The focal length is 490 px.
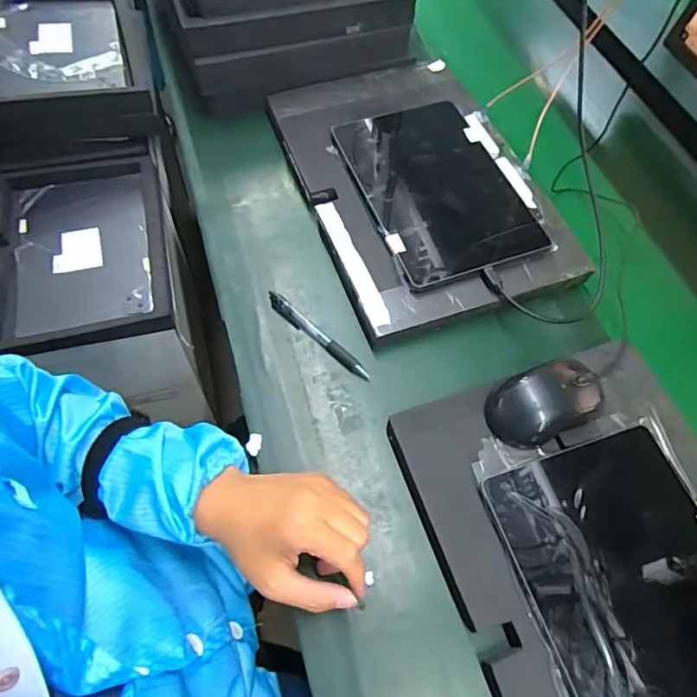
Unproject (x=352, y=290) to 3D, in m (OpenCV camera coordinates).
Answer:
(0.004, -0.061, 0.520)

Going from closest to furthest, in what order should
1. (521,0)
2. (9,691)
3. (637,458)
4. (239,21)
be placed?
(9,691) → (637,458) → (239,21) → (521,0)

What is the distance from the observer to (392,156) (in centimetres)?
57.5

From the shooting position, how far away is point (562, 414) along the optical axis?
1.406ft

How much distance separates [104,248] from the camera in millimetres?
655

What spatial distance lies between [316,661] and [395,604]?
7.5 centimetres

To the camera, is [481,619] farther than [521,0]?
No

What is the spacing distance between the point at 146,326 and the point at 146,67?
0.479 metres

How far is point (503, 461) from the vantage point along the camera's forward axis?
43.4 centimetres

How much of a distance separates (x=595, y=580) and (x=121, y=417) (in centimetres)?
42.1

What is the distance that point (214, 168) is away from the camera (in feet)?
2.006

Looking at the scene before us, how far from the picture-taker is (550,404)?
43.3 cm

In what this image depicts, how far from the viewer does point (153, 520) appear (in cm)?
40.6

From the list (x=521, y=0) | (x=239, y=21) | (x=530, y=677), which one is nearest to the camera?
(x=530, y=677)

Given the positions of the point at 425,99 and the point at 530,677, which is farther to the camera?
the point at 425,99

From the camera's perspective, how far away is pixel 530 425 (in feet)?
1.428

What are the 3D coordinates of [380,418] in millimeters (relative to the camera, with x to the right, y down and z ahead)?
(31, 68, 479)

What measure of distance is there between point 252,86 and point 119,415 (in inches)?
17.27

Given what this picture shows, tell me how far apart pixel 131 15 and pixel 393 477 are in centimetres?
80.6

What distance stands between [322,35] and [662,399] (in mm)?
568

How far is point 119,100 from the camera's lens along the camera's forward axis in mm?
662

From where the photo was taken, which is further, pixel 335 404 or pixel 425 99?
pixel 425 99

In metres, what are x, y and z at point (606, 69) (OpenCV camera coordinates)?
(0.438, -0.473, 0.836)
